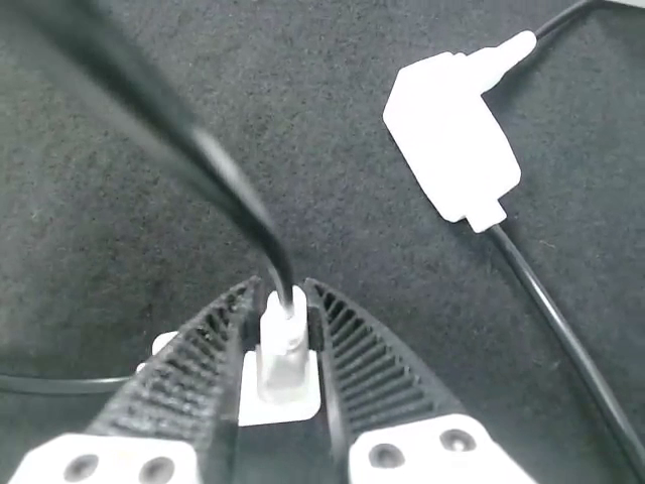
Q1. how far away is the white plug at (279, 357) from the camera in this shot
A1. 12.0 cm.

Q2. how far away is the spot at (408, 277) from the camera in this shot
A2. 15.4 cm.

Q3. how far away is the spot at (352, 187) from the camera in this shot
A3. 16.4 cm.

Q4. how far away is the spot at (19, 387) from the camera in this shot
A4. 15.7 cm.

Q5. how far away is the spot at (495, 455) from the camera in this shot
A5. 7.3 cm.

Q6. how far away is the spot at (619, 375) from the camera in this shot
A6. 14.0 cm.

